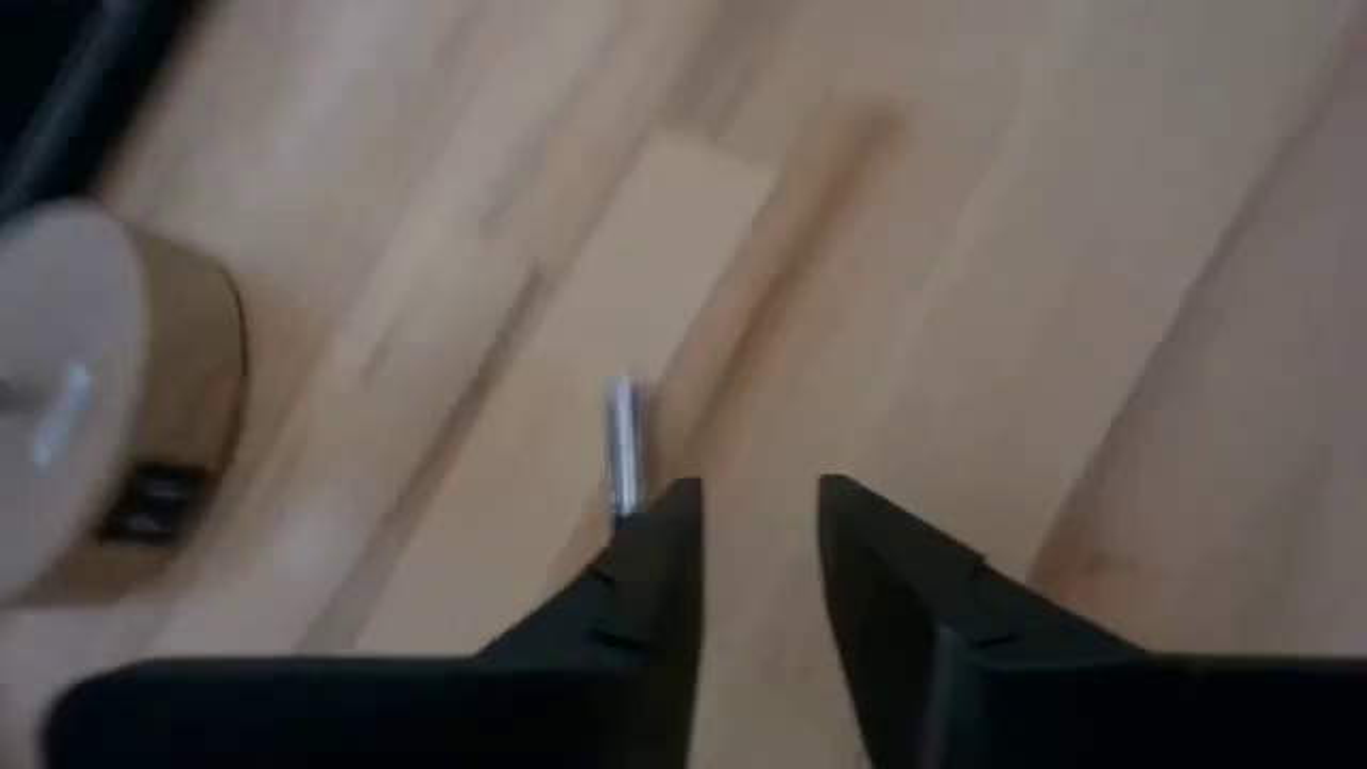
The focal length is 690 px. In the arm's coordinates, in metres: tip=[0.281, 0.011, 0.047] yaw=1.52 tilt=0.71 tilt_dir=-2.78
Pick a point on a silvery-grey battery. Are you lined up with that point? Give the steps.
Silvery-grey battery: pixel (624, 396)
Going straight down, the gripper lands at: (812, 539)
Gap right in the image ≈ -0.048 m
Gap up in the image ≈ 0.039 m
Image right, in the arm's axes = (cos(yaw), sin(yaw)) = (cos(1.52), sin(1.52)) = (0.051, 0.999)
Image up, in the arm's axes = (-sin(yaw), cos(yaw)) = (-0.999, 0.051)
Move = gap right × image right + gap up × image up = -0.048 × (0.051, 0.999) + 0.039 × (-0.999, 0.051) = (-0.041, -0.046) m
Target = tip + move = (0.281, 0.011) + (-0.041, -0.046) = (0.240, -0.035) m
Length of the move = √((-0.041)² + (-0.046)²) = 0.062 m
Lined up (within 0.02 m)? 0.062 ≥ 0.02, so no
